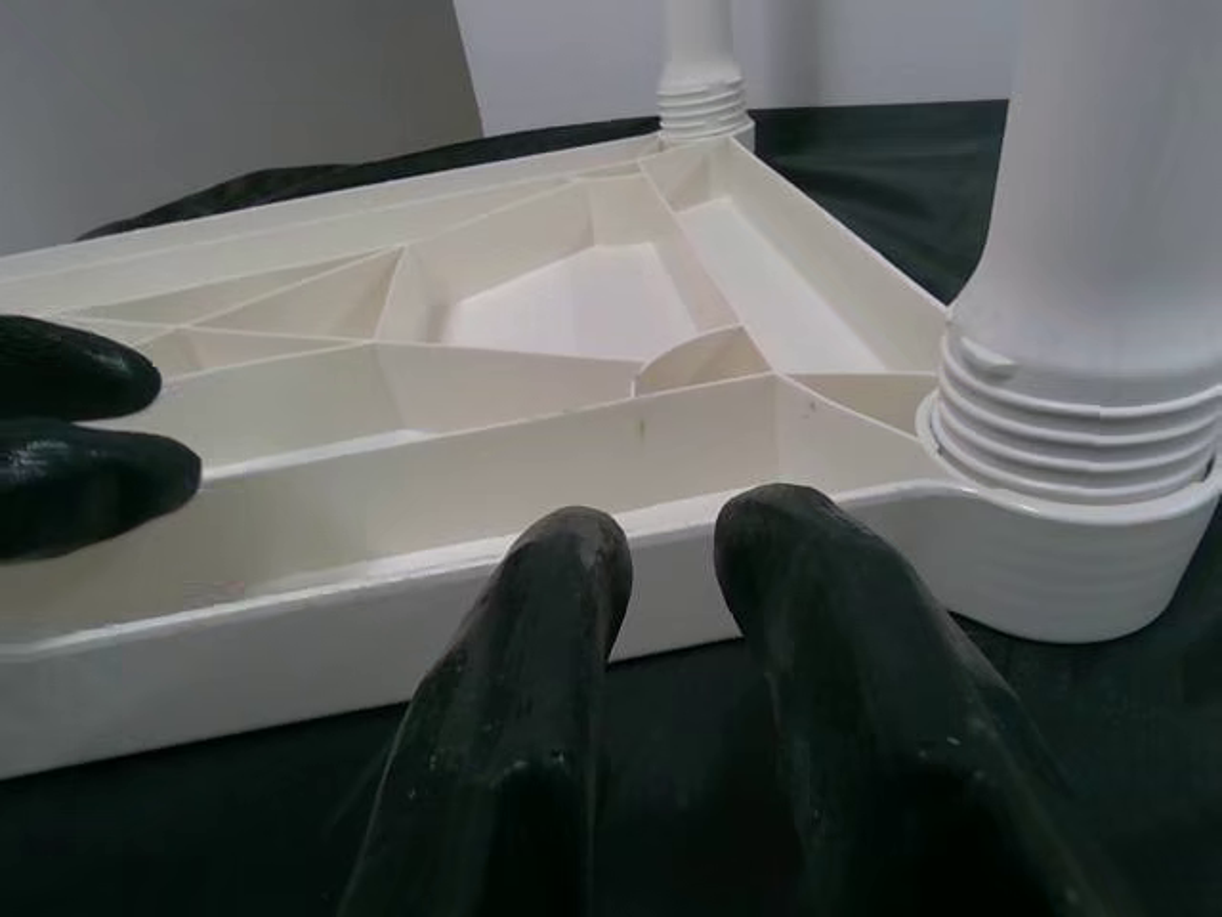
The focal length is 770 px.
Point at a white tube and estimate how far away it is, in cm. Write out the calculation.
Position in the image: (701, 100)
Edge pixels: (663, 72), (738, 65)
Size in pixels = sqrt((738 - 663)^2 + (72 - 65)^2) = 75 px
Actual size: about 4.5 cm
Distance from the camera = focal length * actual size / size in pixels = 770 * 4.5 / 75 = 46.2 cm
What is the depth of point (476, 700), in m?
0.062
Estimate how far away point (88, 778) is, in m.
0.153
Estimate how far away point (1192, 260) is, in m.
0.112
